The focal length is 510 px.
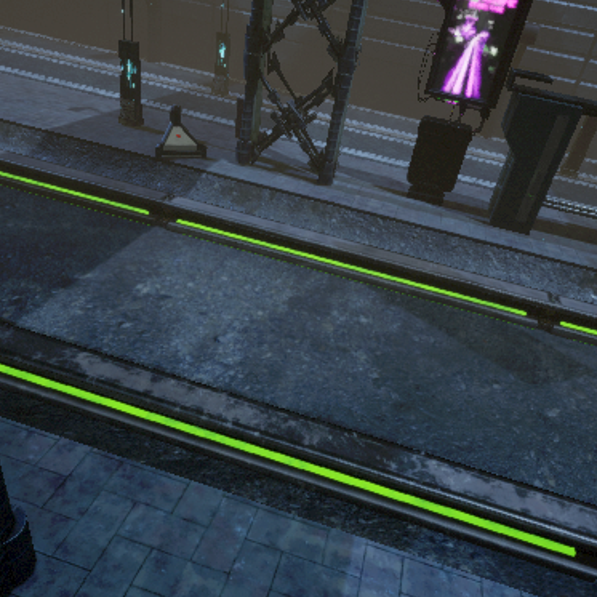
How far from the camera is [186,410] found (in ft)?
23.7

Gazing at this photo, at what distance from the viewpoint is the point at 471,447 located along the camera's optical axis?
8.47m

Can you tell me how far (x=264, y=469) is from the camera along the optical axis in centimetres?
722

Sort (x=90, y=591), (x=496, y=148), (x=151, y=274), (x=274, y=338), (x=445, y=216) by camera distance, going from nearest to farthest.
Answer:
(x=90, y=591) < (x=274, y=338) < (x=151, y=274) < (x=445, y=216) < (x=496, y=148)

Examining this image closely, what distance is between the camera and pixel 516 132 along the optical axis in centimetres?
1349

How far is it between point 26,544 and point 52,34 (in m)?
32.6

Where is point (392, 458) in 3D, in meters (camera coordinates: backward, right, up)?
(-7.02, 1.32, -2.25)

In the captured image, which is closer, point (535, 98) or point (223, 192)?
point (535, 98)

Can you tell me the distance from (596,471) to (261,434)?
581 centimetres

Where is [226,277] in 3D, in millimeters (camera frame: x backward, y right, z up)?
(-12072, -1681, 449)

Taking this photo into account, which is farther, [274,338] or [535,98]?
[535,98]

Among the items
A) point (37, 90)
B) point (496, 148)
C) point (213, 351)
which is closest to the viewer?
point (213, 351)

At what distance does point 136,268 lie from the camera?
1181cm

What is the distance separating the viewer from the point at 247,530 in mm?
5342

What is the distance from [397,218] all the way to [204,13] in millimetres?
19301

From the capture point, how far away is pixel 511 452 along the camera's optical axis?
852 centimetres

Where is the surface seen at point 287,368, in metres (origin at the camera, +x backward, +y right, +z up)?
(-9.52, -0.21, -1.34)

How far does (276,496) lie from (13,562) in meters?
3.31

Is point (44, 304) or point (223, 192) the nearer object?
point (44, 304)

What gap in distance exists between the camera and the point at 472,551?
6656 mm

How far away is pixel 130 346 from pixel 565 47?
78.4 feet

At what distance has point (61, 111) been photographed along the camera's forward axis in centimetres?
1766

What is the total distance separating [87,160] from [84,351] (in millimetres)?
9433
